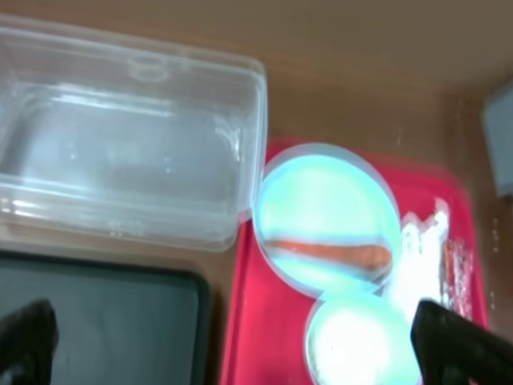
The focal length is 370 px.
To move the carrot near 368,256 toward the frame edge it is already nearest, should the wrist yaw right or left? Format: JSON
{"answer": "left"}
Pushing the carrot near 368,256 from its left side in the image, would it travel toward the middle or the edge of the photo? Format: JSON
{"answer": "the edge"}
